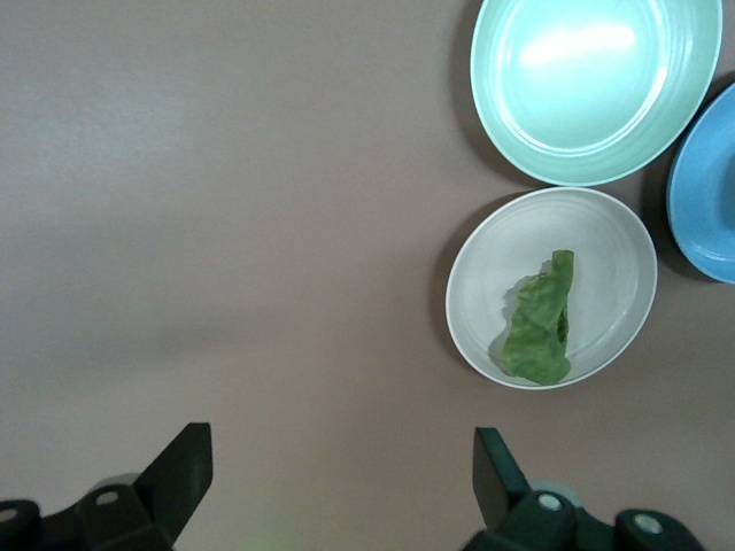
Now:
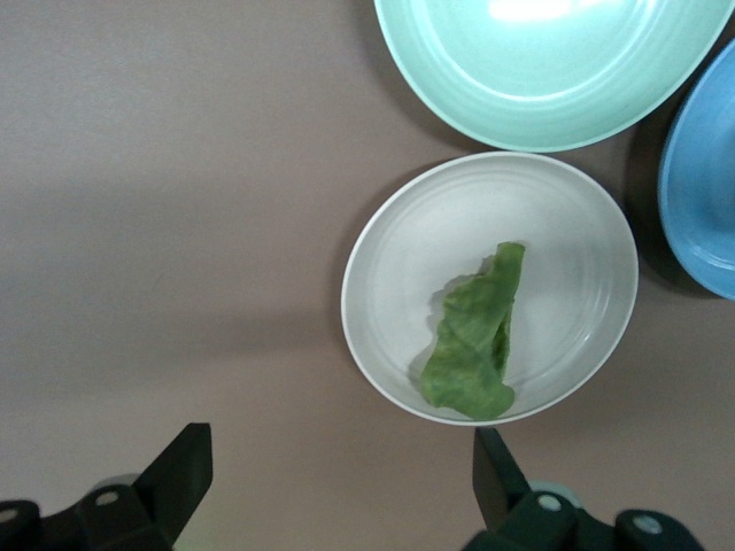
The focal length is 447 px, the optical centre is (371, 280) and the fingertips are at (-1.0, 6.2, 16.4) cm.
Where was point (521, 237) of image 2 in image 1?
[570, 245]
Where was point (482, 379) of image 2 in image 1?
[550, 350]
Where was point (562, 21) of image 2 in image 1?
[593, 96]
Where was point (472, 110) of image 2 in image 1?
[533, 159]
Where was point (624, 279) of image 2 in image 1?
[646, 273]
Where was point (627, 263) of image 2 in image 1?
[648, 261]
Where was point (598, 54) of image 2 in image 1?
[620, 116]
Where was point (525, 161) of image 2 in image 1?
[573, 192]
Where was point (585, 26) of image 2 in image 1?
[609, 98]
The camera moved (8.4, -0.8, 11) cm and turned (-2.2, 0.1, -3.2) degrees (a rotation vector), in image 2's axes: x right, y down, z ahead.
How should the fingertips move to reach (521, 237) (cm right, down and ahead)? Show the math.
Same point in image 1: (570, 245)
Lens distortion: small
Corrected for the turn = (570, 245) rotated by (2.2, -0.1, 3.2) degrees = (572, 239)
Shift in x = 572 - 521 = 51 px
Pixels from centre = 572 - 371 = 201 px
Depth = (focal length · move right - pixels from centre · move ahead) / shift = (447 · 8.4 - 201 · 11) / 51 = (3754.8 - 2211) / 51 = 1543.8 / 51 = 30.3 cm
Right of the camera = (x - centre x) · depth / focal length = (521 - 371) · 30.3 / 447 = 10.2 cm
Down from the camera = (y - centre y) · depth / focal length = (237 - 280) · 30.3 / 447 = -2.9 cm
Offset = (right, down, depth) - fingertips = (10.2, -2.9, 30.3) - (-1.0, 6.2, 16.4) = (11.2, -9.1, 13.9) cm
Between the fingers? no
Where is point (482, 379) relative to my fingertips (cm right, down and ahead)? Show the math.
Same point in image 1: (550, 350)
Lens distortion: small
Corrected for the turn = (550, 350) rotated by (2.2, -0.1, 3.2) degrees = (544, 342)
Shift in x = 544 - 482 = 62 px
Pixels from centre = 544 - 371 = 173 px
Depth = (focal length · move right - pixels from centre · move ahead) / shift = (447 · 8.4 - 173 · 11) / 62 = (3754.8 - 1903) / 62 = 1851.8 / 62 = 29.9 cm
Right of the camera = (x - centre x) · depth / focal length = (482 - 371) · 29.9 / 447 = 7.4 cm
Down from the camera = (y - centre y) · depth / focal length = (379 - 280) · 29.9 / 447 = 6.6 cm
Offset = (right, down, depth) - fingertips = (7.4, 6.6, 29.9) - (-1.0, 6.2, 16.4) = (8.4, 0.4, 13.5) cm
Between the fingers? no
